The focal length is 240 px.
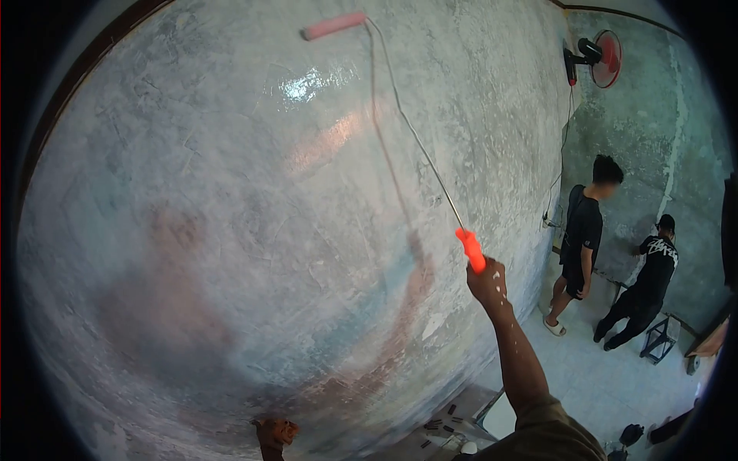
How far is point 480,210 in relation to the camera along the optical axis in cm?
67.3

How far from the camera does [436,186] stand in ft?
1.73

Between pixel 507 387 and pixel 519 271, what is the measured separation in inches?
38.17

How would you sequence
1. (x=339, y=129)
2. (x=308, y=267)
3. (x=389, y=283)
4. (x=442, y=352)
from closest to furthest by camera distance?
1. (x=339, y=129)
2. (x=308, y=267)
3. (x=389, y=283)
4. (x=442, y=352)

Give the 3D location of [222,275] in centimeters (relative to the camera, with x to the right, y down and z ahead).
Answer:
(-26.1, 7.2, 32.8)

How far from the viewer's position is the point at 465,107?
490 millimetres

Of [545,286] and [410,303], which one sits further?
[545,286]

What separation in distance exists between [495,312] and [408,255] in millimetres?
246

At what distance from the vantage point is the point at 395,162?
44.0 centimetres

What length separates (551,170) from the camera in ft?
3.18

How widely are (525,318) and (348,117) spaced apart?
225.6 cm

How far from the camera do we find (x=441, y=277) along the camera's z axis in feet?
2.24

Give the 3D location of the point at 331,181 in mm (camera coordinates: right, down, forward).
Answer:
(-79, -85, 384)

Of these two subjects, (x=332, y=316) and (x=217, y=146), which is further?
(x=332, y=316)

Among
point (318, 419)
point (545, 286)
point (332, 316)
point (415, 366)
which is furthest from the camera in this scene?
point (545, 286)

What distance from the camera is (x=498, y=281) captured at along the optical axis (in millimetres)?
412

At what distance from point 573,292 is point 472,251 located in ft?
5.34

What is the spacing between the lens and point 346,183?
40.0 centimetres

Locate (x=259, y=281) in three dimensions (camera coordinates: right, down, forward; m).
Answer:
(-0.210, 0.088, 0.373)

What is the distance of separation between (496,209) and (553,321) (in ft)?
6.07

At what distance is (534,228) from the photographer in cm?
104.6

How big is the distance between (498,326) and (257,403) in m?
0.64

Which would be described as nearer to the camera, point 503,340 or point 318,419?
point 503,340
